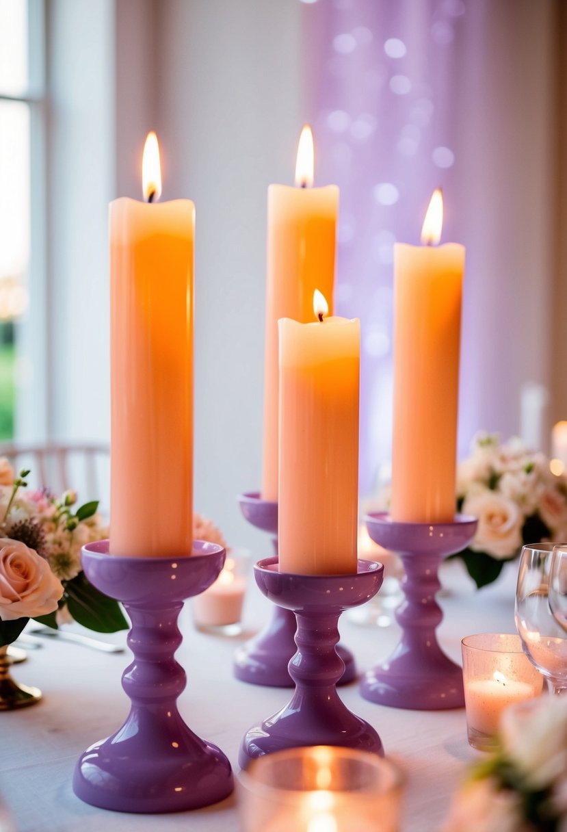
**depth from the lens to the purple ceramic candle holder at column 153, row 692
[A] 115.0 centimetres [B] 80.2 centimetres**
B

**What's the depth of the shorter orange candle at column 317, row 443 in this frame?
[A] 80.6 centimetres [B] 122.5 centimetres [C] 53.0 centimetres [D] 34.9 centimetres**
A

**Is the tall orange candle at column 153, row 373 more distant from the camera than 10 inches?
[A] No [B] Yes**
B

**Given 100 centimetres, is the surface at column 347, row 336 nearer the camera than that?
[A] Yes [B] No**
A

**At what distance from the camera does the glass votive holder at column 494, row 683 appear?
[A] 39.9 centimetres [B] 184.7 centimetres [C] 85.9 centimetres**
C

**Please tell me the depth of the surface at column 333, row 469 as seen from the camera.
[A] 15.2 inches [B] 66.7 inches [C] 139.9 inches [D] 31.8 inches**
D

